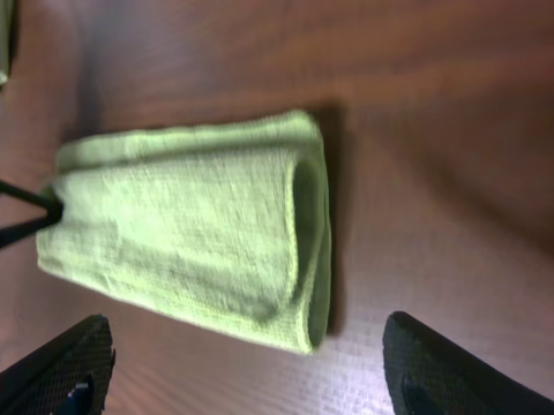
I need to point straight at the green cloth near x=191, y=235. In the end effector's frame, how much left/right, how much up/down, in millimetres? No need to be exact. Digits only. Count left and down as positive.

[29, 30]

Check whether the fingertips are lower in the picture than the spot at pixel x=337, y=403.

no

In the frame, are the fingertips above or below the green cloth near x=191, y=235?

below

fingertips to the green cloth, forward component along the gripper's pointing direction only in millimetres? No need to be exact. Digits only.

109

